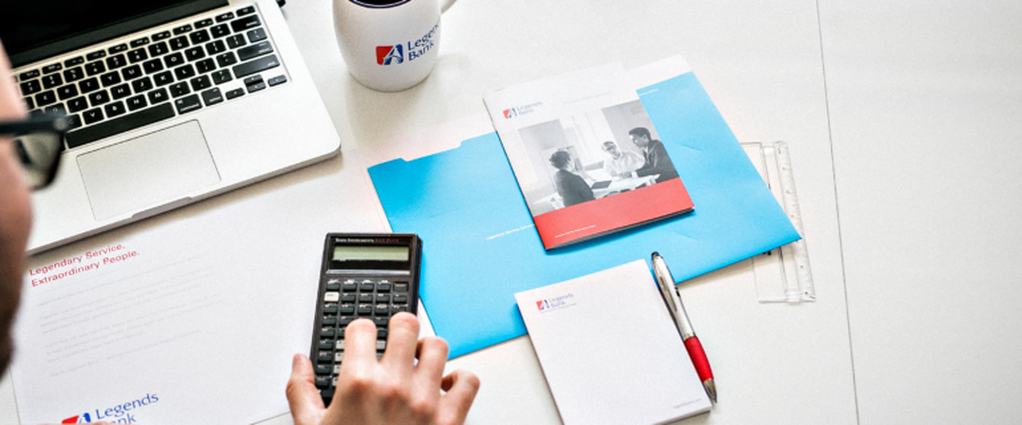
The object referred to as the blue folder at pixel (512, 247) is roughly 31 cm long.
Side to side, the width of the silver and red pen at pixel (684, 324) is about 1 cm.
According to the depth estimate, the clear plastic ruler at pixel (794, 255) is 63 cm from the camera.
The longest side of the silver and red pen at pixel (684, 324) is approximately 13 cm.
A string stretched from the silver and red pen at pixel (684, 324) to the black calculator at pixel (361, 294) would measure 25 cm.
